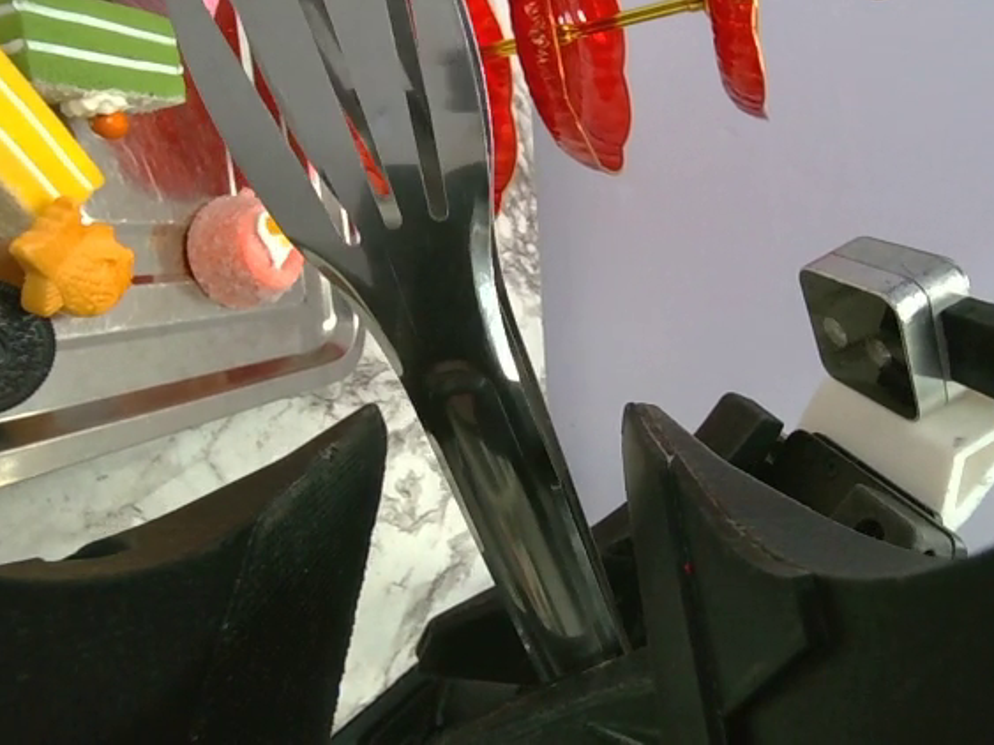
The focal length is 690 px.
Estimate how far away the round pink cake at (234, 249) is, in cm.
31.2
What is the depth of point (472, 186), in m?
0.123
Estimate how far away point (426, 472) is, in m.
0.505
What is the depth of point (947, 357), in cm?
17.8
